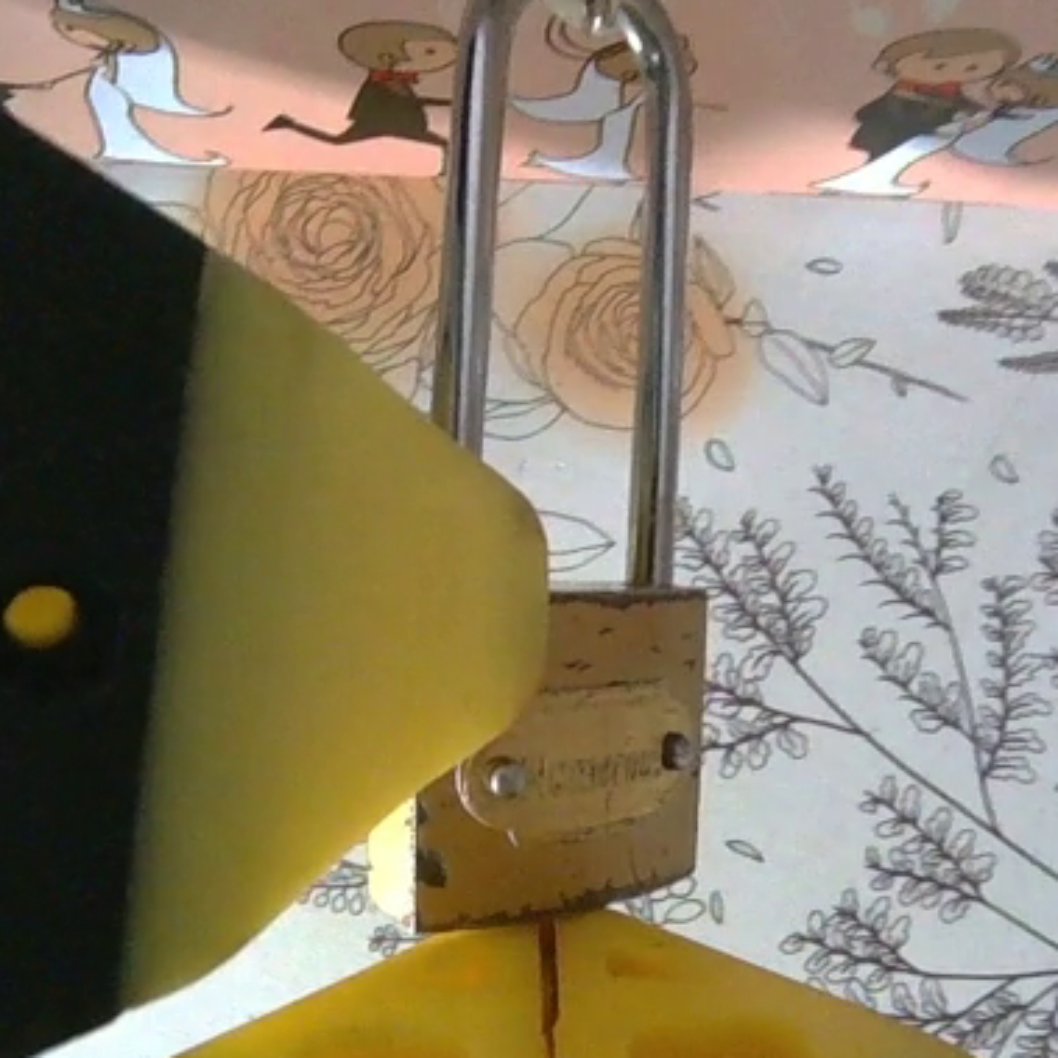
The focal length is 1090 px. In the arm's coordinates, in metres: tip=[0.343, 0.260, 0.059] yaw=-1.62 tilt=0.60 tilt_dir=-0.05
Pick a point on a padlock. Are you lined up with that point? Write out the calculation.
Padlock: at (570, 763)
Going straight down, the gripper lands at: (546, 890)
Offset right in the image ≈ 0.002 m
Offset up in the image ≈ 0.017 m
Image right, in the arm's axes = (cos(yaw), sin(yaw)) = (cos(-1.62), sin(-1.62)) = (-0.049, -0.999)
Image up, in the arm's axes = (-sin(yaw), cos(yaw)) = (0.999, -0.049)
Move = offset right × image right + offset up × image up = 0.002 × (-0.049, -0.999) + 0.017 × (0.999, -0.049) = (0.017, -0.003) m
New position = tip + move = (0.343, 0.260) + (0.017, -0.003) = (0.360, 0.257) m
Length of the move = √(0.017² + (-0.003)²) = 0.017 m
Lined up (within 0.02 m)? 0.017 < 0.02, so yes
